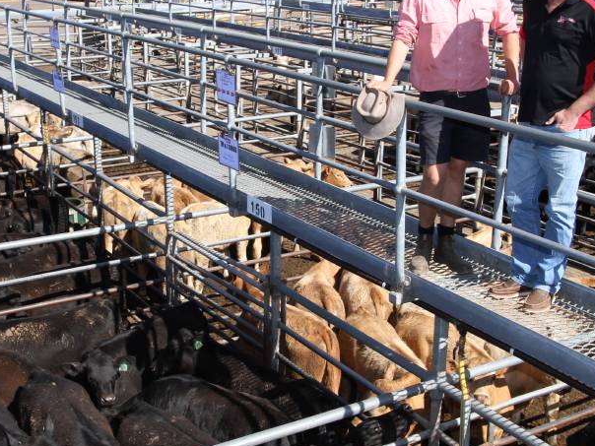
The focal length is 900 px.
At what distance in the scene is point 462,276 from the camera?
17.2ft

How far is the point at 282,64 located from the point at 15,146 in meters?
6.07

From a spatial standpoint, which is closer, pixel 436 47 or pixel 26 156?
pixel 436 47

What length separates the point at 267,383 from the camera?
681 centimetres

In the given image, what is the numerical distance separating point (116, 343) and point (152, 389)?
82 centimetres

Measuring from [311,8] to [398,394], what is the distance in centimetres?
1535

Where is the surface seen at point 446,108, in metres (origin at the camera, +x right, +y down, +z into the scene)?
(0.78, -0.60, 4.75)

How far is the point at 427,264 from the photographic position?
5.23 m

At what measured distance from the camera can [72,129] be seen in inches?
549

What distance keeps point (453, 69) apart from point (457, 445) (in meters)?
2.20

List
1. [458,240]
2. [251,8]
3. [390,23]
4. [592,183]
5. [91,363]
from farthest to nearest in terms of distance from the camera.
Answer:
[251,8]
[390,23]
[592,183]
[91,363]
[458,240]

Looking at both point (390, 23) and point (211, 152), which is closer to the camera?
point (211, 152)

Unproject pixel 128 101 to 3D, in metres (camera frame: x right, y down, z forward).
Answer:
(-1.57, -1.12, 8.29)

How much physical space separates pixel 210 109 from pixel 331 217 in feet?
32.0

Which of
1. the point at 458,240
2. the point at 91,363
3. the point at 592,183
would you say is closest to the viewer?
the point at 458,240

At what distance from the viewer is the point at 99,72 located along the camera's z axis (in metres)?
20.6

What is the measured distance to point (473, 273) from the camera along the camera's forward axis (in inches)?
209

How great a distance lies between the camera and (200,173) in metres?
7.20

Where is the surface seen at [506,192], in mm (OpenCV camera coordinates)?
(1197, -175, 5206)

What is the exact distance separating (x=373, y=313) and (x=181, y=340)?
1.79 meters

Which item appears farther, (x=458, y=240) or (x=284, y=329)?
(x=284, y=329)

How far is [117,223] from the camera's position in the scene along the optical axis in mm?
10629

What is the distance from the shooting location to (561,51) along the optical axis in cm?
482
